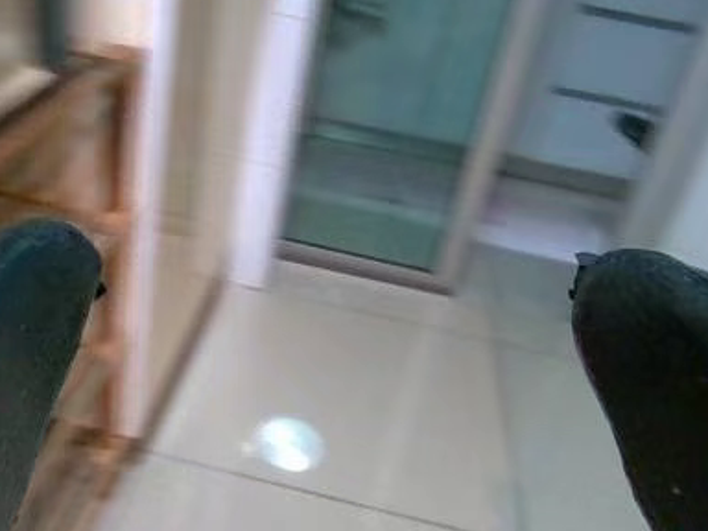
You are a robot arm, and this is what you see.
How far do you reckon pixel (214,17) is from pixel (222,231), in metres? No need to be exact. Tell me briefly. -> Roughly 0.43 m.
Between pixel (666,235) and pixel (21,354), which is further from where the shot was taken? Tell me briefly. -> Farther: pixel (666,235)
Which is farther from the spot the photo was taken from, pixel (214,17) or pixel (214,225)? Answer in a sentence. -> That would be pixel (214,225).
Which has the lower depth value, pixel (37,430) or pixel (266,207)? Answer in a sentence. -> That would be pixel (37,430).
